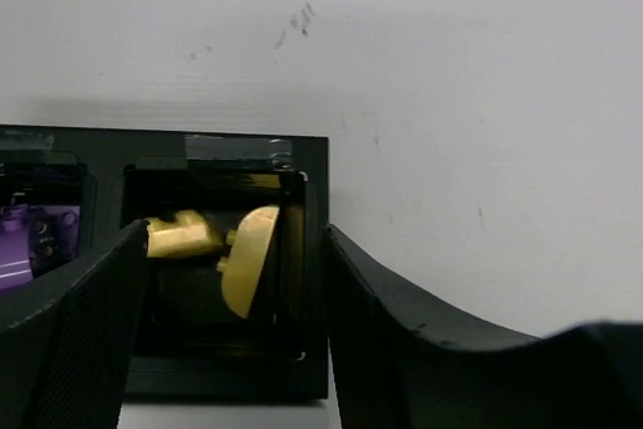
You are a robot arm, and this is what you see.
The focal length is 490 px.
Check the distance from my fingertips to the black tray @ (104, 137). (in centimeters) Use a full sentence.
Answer:
The gap from the gripper tips to the black tray @ (104, 137) is around 8.7 cm.
Estimate how much forward motion is left before the fingertips draw even with the purple brick @ (9, 252). (in centimeters) Use a full sentence.
Answer:
The remaining forward travel before the fingers are even with the purple brick @ (9, 252) is 3.2 cm.
Is the purple brick @ (9, 252) to the gripper's left or to its right? Use a full sentence.
Answer:
Compared with the jaws, the purple brick @ (9, 252) is off to the left.
